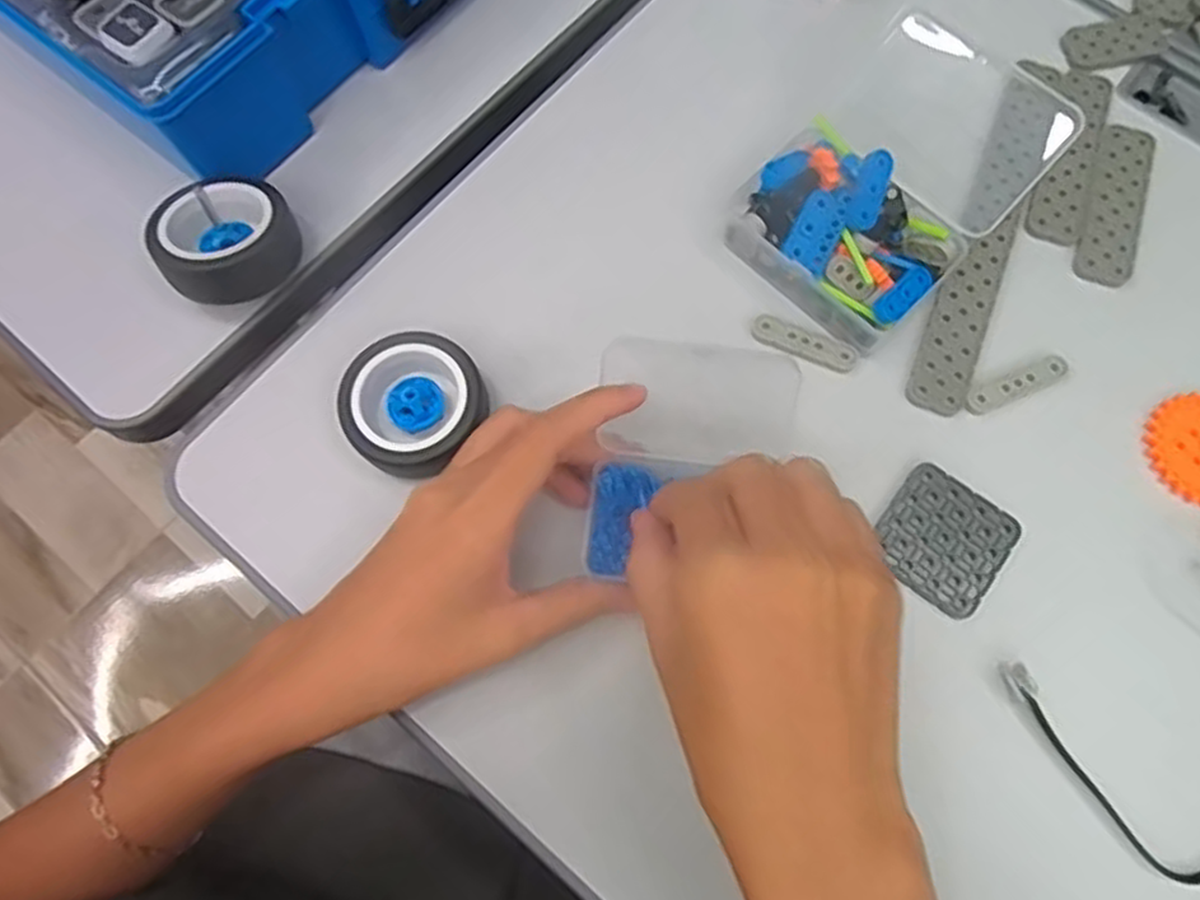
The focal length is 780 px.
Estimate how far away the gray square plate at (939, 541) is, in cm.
33.0
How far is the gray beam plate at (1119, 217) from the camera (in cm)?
37.8
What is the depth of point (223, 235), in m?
0.331
